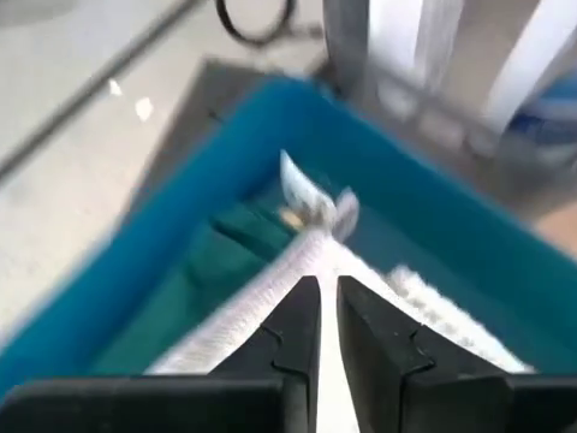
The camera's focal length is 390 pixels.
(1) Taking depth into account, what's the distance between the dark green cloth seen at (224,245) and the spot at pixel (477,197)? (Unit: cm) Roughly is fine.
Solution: Straight line: 10 cm.
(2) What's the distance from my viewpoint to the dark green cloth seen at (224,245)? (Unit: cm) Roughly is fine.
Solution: I'd estimate 16 cm.
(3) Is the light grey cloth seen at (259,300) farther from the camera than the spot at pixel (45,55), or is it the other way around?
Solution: The spot at pixel (45,55) is deeper.
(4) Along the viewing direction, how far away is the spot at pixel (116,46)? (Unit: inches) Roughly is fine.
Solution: Approximately 58 in.
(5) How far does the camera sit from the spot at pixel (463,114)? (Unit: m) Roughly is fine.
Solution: It's 0.22 m away.
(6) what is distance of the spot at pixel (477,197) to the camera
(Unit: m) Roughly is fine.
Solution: Maybe 0.15 m.
